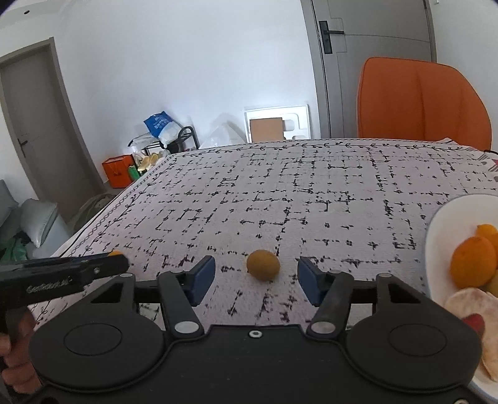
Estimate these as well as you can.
width (the small dull-yellow round fruit seen at x=263, y=265)	1.1 inches.
nearer of the small dull-yellow round fruit seen at x=263, y=265 and the patterned cloth-covered table seen at x=311, y=193	The small dull-yellow round fruit.
camera depth of the white plate seen at x=436, y=236	5.5 inches.
